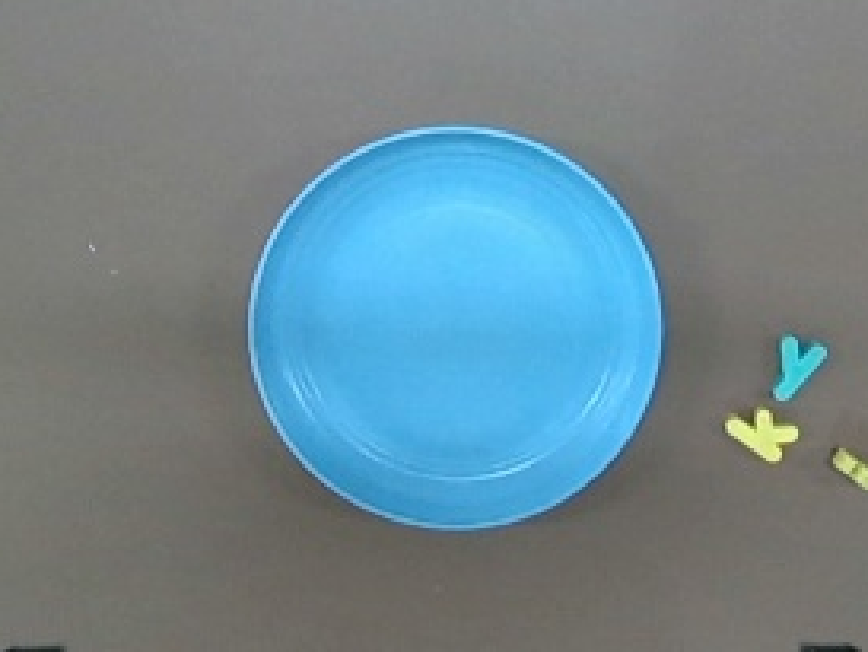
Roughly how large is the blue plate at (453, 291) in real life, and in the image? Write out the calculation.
Real size ≈ 19.6 cm
Opposite edges: (249, 329), (659, 329)
Size in the image = 659 - 249 = 410 px
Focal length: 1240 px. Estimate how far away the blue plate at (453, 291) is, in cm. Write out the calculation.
Distance from the camera = focal length · real size / size in the image = 1240 · 19.6 / 410 = 59.3 cm
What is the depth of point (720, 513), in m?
0.630
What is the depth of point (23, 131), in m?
0.596
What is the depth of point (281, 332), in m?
0.595
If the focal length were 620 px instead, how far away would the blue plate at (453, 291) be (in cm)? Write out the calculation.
Distance from the camera = focal length · real size / size in the image = 620 · 19.6 / 410 = 29.6 cm
